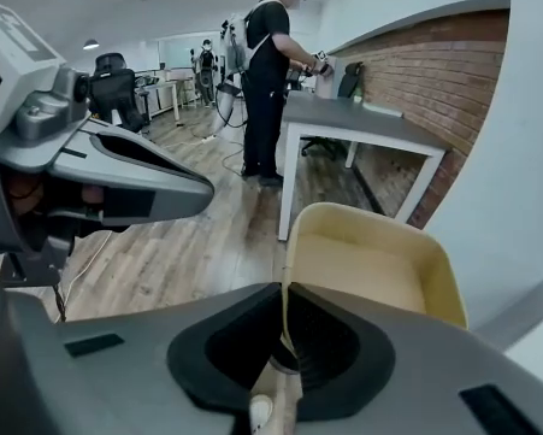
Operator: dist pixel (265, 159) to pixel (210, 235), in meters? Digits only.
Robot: 0.728
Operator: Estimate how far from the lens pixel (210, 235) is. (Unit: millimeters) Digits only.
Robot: 1156
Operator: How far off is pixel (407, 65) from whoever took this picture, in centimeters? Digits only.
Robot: 79.0
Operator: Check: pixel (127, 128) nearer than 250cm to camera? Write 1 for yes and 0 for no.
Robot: 1
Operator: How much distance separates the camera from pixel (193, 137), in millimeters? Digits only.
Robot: 2377
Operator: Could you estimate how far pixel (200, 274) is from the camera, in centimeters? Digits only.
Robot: 96.1
